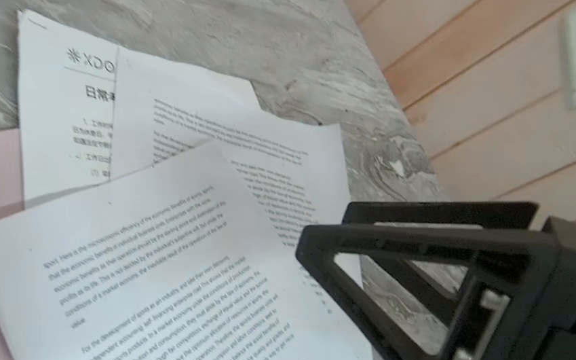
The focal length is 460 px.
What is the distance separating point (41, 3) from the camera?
290 mm

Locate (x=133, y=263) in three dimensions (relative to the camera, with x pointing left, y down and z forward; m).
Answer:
(0.091, 0.047, 0.257)

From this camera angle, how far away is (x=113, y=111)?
29.4 cm

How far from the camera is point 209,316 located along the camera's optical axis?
28.2 centimetres

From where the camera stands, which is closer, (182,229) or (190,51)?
(182,229)

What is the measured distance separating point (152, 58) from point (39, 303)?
0.667 feet

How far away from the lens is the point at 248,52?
1.435 feet

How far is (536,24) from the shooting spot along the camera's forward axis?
1.924ft

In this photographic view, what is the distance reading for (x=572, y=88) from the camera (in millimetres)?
186

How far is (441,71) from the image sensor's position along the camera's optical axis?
2.104ft

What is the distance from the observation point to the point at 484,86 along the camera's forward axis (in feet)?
2.03

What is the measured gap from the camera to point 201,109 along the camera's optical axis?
0.36 meters

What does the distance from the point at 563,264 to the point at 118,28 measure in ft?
0.97

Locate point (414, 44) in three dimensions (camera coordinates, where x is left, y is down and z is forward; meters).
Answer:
(-0.143, -0.156, 0.654)

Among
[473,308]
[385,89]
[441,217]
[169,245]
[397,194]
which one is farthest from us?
[385,89]

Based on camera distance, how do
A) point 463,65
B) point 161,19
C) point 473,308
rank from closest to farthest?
point 473,308 < point 161,19 < point 463,65

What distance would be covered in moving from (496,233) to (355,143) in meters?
0.32

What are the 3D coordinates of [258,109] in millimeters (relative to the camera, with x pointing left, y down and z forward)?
(29, -56, 407)

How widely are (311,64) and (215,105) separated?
16.2 centimetres

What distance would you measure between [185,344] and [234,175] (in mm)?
131

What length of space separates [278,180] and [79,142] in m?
0.17

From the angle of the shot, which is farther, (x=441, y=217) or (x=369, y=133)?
(x=369, y=133)

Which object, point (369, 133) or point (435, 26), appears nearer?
point (369, 133)
